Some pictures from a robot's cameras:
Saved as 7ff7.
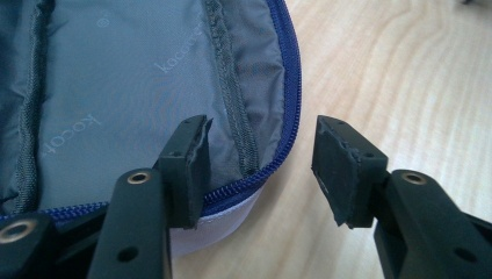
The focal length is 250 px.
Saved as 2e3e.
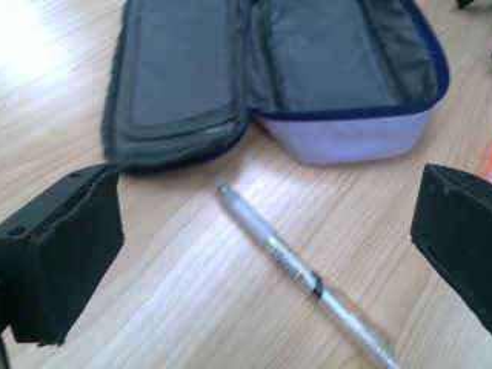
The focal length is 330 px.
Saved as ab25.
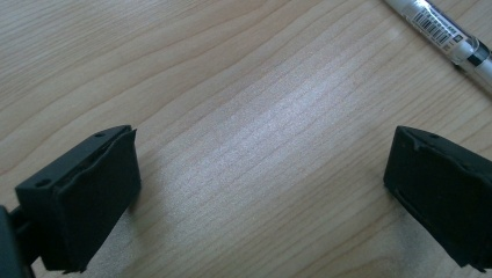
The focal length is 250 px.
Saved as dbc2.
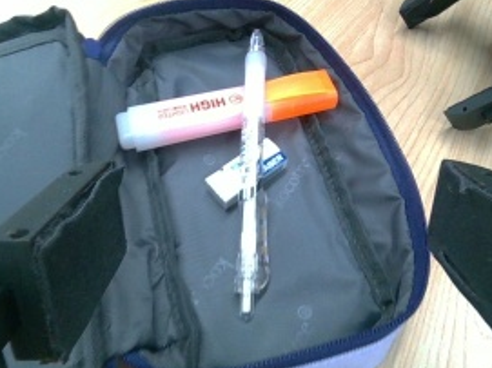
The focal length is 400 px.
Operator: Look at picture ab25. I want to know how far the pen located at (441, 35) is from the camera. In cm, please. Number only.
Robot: 11.7
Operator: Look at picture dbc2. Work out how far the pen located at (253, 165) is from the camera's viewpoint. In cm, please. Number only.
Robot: 20.5
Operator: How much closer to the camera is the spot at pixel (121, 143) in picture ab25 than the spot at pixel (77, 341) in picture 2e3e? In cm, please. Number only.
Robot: 9.5
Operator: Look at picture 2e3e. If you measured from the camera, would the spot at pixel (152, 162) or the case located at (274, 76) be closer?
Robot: spot at pixel (152, 162)
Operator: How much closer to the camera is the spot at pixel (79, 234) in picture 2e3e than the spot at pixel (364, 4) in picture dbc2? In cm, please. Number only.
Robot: 23.5
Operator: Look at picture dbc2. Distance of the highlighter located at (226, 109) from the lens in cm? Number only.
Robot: 21.1
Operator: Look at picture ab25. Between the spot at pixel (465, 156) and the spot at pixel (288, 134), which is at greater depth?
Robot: spot at pixel (288, 134)
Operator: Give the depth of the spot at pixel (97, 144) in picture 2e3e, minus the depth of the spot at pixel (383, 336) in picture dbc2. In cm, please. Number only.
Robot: 8.4
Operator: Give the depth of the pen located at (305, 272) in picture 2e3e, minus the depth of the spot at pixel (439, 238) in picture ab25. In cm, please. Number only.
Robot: 11.5
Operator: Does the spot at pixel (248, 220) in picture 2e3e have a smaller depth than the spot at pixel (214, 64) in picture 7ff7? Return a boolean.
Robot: false
